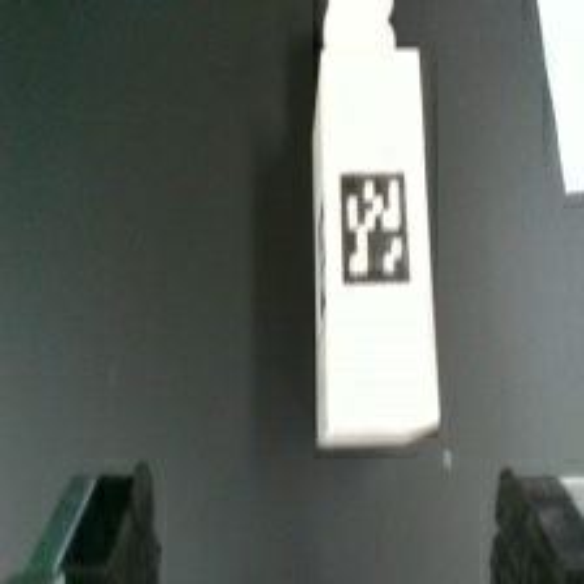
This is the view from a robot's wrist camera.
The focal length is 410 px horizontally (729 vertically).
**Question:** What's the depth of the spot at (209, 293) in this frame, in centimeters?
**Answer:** 14.8 cm

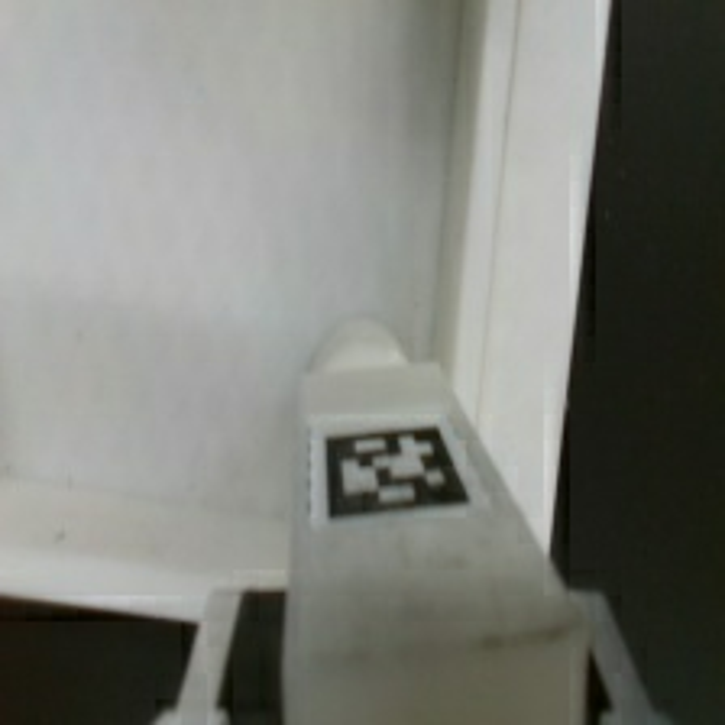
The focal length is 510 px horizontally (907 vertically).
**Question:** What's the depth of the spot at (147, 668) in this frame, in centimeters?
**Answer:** 15.5 cm

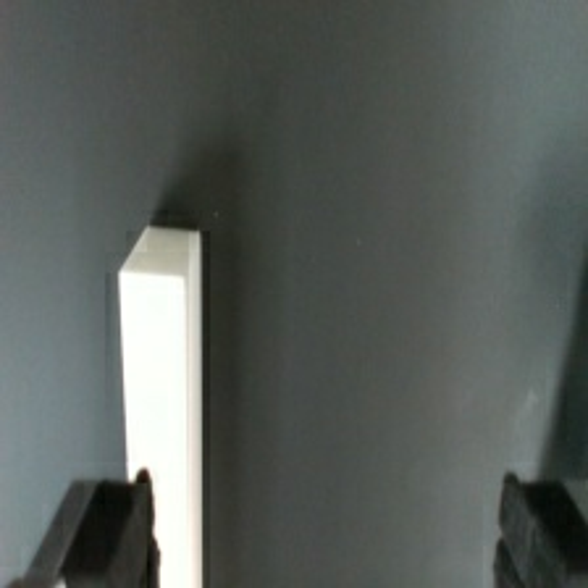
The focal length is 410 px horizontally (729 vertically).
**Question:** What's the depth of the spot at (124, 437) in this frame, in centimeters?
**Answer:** 17.9 cm

